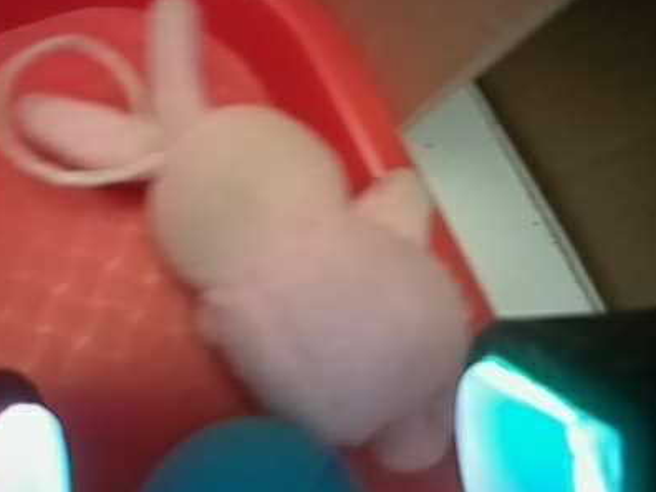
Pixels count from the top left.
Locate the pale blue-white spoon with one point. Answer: no pale blue-white spoon visible
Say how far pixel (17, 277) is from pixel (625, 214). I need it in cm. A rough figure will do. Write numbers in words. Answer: fourteen centimetres
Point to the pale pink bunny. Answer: (307, 279)
